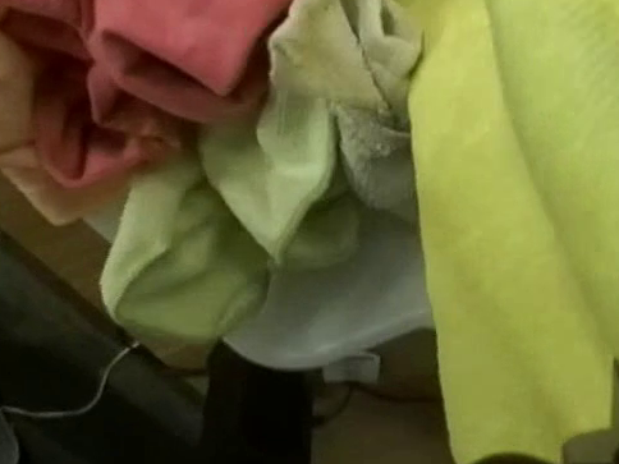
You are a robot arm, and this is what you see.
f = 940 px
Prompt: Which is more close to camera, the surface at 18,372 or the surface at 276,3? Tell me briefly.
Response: That's the surface at 276,3.

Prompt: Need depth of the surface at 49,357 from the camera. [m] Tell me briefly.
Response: 2.18 meters, roughly.

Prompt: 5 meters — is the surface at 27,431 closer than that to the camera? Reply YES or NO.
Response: YES

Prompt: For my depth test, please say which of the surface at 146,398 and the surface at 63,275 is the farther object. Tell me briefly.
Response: The surface at 146,398 lies farther out.

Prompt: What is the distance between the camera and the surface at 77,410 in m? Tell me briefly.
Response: Roughly 2.28 meters.

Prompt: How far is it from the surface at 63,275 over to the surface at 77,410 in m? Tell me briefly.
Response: About 1.39 meters, straight-line.

